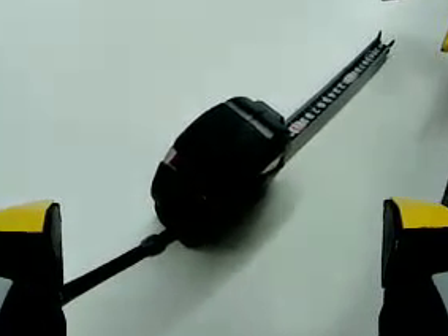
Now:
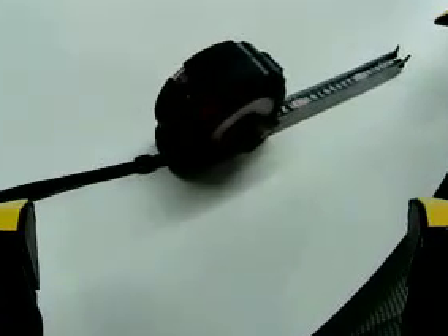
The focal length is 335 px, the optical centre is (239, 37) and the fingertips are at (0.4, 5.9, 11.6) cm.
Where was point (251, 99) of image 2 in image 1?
[261, 168]
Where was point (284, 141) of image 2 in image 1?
[290, 176]
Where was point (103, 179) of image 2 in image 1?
[115, 272]
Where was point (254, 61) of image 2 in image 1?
[253, 124]
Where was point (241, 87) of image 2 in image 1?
[243, 154]
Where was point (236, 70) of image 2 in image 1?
[237, 140]
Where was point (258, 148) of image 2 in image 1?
[267, 193]
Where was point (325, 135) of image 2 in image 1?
[329, 155]
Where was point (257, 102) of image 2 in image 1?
[267, 167]
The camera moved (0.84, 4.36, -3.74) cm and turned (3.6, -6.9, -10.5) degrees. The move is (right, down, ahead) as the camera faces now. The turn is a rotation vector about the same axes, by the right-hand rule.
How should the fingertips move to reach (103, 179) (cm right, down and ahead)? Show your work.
Match in image 1: (115, 272)
Lens distortion: too large to triangulate
Estimated depth: about 19.3 cm
Right of the camera: about -8.9 cm
Down from the camera: about 9.3 cm
From the fingertips = (right, down, depth) - fingertips = (-8.9, 9.3, 19.3) - (0.4, 5.9, 11.6) = (-9.3, 3.4, 7.7) cm
Between the fingers? no
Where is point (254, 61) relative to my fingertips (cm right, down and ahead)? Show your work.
Match in image 1: (253, 124)
Lens distortion: small
With the camera's turn undone = (253, 124) rotated by (-3.6, 6.9, 10.5) degrees = (276, 153)
Parallax in y = 153 - 61 = 92 px
Pixels from centre = 153 - 37 = 116 px
Depth = (focal length * move down - pixels from centre * move ahead) / parallax = (335 * 4.36 - 116 * (-3.74)) / 92 = (1460.6 - (-433.84)) / 92 = 1894.44 / 92 = 20.6 cm
Right of the camera = (x - centre x) * depth / focal length = (254 - 239) * 20.6 / 335 = 0.9 cm
Down from the camera = (y - centre y) * depth / focal length = (61 - 37) * 20.6 / 335 = 1.5 cm
From the fingertips = (right, down, depth) - fingertips = (0.9, 1.5, 20.6) - (0.4, 5.9, 11.6) = (0.5, -4.4, 9.0) cm
Between the fingers? no
